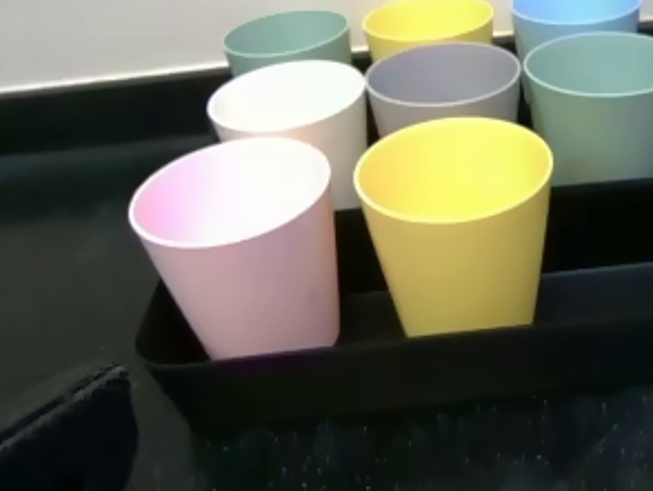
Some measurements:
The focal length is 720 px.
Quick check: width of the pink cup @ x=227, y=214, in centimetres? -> Just about 6.5 centimetres.
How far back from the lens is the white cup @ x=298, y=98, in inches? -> It's about 14.2 inches away.
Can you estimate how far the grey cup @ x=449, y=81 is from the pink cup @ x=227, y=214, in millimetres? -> Close to 140 millimetres.
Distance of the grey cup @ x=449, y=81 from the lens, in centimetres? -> Around 37.8 centimetres.
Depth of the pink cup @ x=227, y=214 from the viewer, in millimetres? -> Maybe 299 millimetres.
